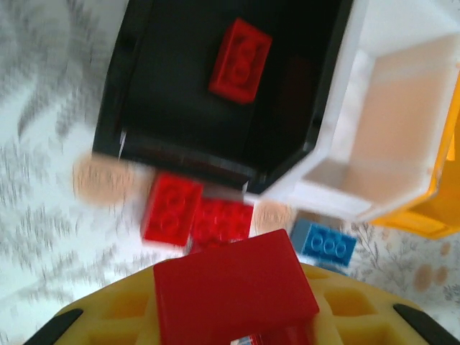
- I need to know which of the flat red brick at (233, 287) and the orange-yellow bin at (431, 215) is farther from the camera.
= orange-yellow bin
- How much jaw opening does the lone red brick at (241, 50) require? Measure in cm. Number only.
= 3.5
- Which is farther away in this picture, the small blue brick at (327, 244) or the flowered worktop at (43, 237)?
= small blue brick
